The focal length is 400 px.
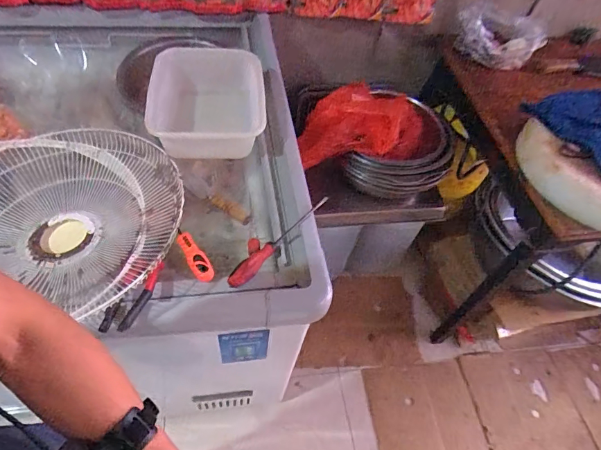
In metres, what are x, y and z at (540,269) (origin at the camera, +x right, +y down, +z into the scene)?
(0.750, 0.142, 1.297)

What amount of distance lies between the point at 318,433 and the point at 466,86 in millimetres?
1200

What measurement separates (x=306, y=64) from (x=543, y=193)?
93.4 cm

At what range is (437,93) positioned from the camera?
4.653ft

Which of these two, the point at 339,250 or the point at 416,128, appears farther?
the point at 339,250

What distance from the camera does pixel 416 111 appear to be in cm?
126.1

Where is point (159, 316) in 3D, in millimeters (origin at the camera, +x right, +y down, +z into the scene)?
(-230, 149, 635)

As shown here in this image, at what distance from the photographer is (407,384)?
1.37m

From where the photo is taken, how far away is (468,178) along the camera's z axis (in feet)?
4.70

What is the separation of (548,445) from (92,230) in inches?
57.92

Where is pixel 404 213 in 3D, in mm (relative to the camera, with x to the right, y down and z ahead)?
(329, -35, 1302)

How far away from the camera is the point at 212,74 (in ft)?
3.12

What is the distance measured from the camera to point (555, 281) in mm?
1290

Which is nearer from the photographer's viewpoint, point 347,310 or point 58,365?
point 58,365

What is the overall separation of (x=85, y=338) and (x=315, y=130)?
0.94 metres

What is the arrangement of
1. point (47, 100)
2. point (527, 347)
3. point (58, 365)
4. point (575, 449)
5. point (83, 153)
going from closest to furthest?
point (58, 365) → point (83, 153) → point (47, 100) → point (575, 449) → point (527, 347)

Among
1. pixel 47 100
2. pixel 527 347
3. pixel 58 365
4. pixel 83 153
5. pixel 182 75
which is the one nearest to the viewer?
pixel 58 365

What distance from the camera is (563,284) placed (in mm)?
1289

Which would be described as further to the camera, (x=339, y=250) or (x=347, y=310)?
(x=347, y=310)

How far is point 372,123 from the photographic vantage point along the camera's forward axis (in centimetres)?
116.2

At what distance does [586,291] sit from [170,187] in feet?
4.36

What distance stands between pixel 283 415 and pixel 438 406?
519mm

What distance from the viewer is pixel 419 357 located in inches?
56.23
